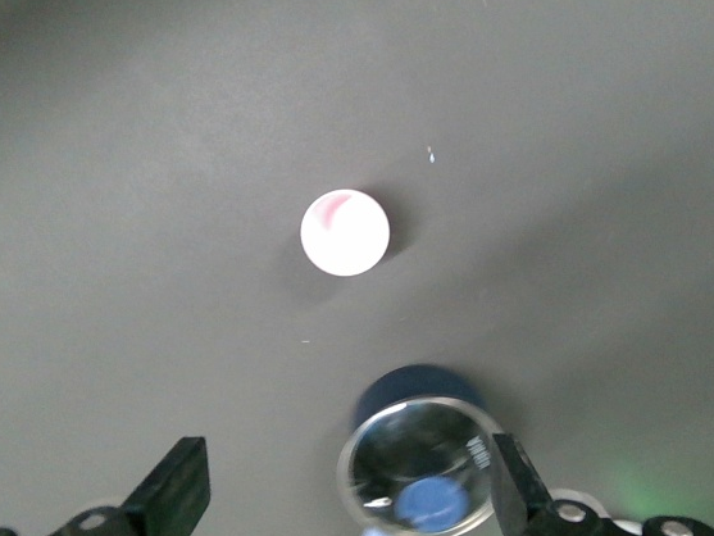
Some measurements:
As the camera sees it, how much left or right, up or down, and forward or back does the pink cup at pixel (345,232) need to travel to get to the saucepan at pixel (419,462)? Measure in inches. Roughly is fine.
right: 3 inches, down: 9 inches and forward: 3 inches
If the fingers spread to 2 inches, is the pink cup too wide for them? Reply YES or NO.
YES
